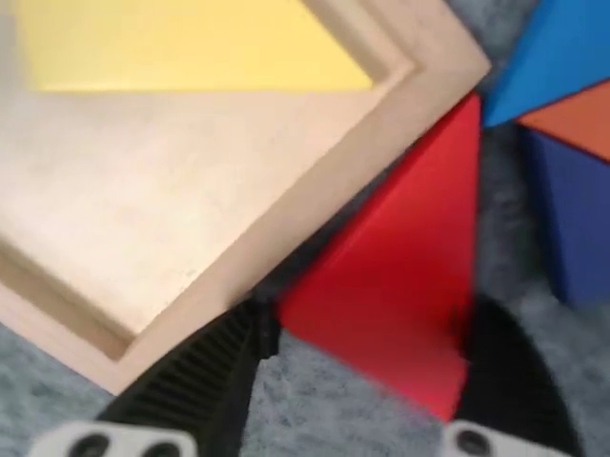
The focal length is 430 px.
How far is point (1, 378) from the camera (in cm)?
12.6
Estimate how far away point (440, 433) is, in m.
0.14
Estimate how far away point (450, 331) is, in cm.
11.5
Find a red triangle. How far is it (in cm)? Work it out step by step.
Pixel: (400, 286)
Edge pixels: (357, 369), (478, 159)
Size in pixels = sqrt((478 - 357)^2 + (369 - 159)^2) = 242 px
Actual size ≈ 6.4 cm
Distance from the camera = focal length * actual size / size in pixels = 430 * 6.4 / 242 = 11.4 cm
